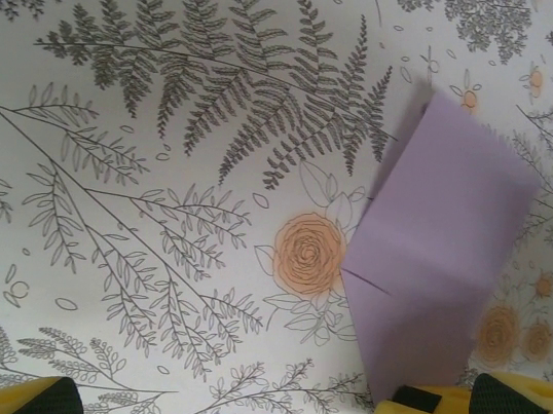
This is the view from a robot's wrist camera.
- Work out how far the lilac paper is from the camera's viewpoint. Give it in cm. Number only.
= 22.4
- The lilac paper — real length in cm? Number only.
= 16.5
